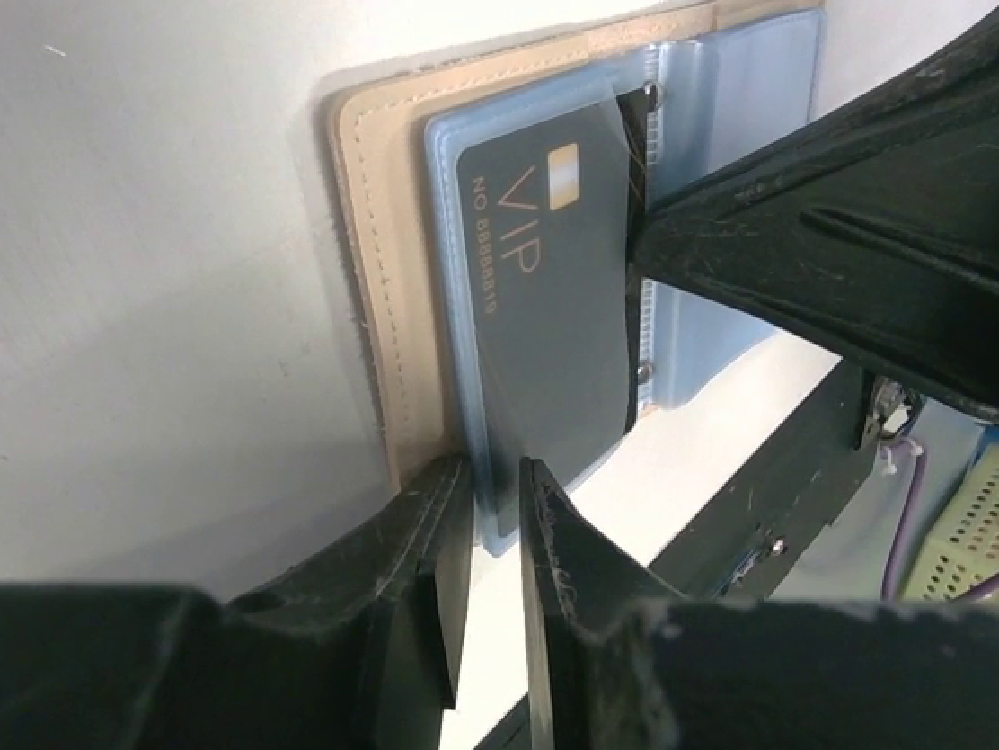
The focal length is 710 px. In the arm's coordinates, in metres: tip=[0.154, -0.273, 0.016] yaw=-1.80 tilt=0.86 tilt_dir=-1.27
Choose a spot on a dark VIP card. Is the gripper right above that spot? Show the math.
Dark VIP card: at (545, 187)
Going straight down, the gripper lands at: (483, 458)
Gap right in the image ≈ 0.016 m
Gap up in the image ≈ 0.055 m
Image right, in the arm's axes = (cos(yaw), sin(yaw)) = (cos(-1.80), sin(-1.80)) = (-0.227, -0.974)
Image up, in the arm's axes = (-sin(yaw), cos(yaw)) = (0.974, -0.227)
Move = gap right · image right + gap up · image up = 0.016 · (-0.227, -0.974) + 0.055 · (0.974, -0.227) = (0.050, -0.028) m
New position = tip + move = (0.154, -0.273) + (0.050, -0.028) = (0.204, -0.301) m
Length of the move = √(0.050² + (-0.028)²) = 0.057 m
Lined up (within 0.02 m)? 0.057 ≥ 0.02, so no
